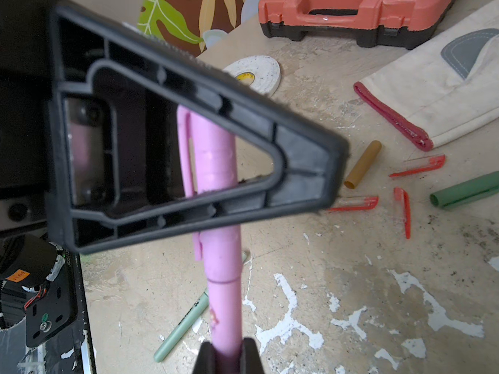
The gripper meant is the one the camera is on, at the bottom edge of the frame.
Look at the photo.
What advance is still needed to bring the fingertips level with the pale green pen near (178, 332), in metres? 0.119 metres more.
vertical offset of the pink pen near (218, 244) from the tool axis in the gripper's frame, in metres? The up/down offset of the pink pen near (218, 244) from the tool axis, in the end effector's frame, is 0.042 metres up.
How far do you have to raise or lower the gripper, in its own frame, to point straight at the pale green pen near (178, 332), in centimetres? In the gripper's frame, the vertical correction needed to align with the pale green pen near (178, 332) is 13.0 centimetres down.
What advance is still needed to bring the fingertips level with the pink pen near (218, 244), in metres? 0.009 metres more.
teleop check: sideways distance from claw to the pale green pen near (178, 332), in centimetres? 4.5 centimetres left to line up with the pale green pen near (178, 332).
